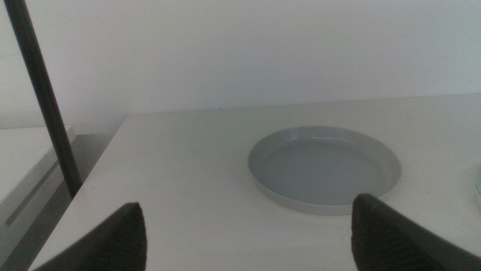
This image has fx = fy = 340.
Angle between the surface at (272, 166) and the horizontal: 0 deg
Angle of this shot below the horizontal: 27 deg
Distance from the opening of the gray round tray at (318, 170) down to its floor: 16 mm
